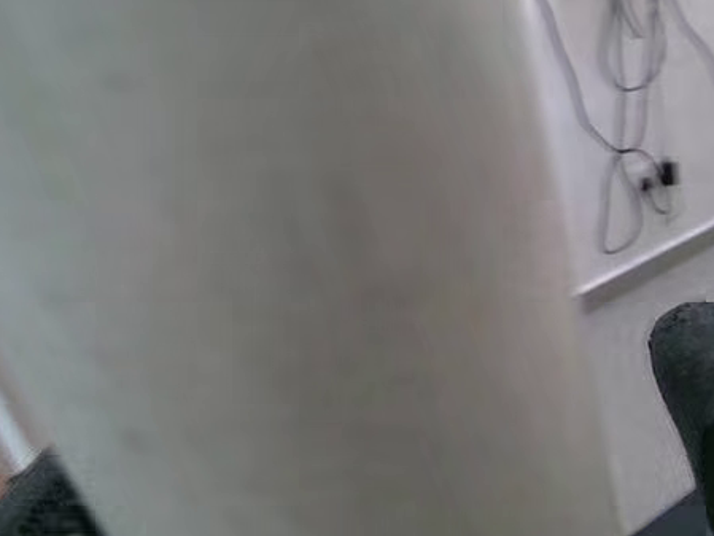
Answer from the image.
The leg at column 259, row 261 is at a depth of 5.0 cm.
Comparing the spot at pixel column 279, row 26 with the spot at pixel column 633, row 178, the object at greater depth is the spot at pixel column 633, row 178.
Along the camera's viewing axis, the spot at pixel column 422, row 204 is 5.1 cm out.
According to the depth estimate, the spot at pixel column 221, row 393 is 5.3 cm from the camera.
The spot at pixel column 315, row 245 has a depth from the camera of 5.0 cm.
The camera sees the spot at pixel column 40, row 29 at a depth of 5.2 cm.
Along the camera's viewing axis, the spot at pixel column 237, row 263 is 5.0 cm out.
